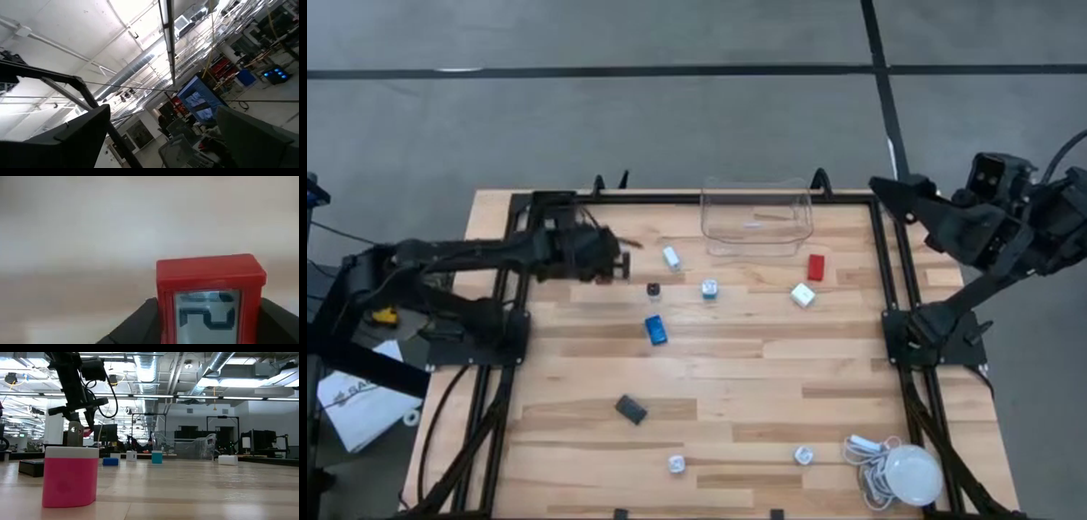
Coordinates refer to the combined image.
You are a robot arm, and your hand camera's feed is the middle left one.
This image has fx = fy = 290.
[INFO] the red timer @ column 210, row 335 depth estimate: 4 in.
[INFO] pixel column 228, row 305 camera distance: 3 in.
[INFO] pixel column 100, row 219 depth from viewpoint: 8 in.
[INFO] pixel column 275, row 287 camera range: 8 in.
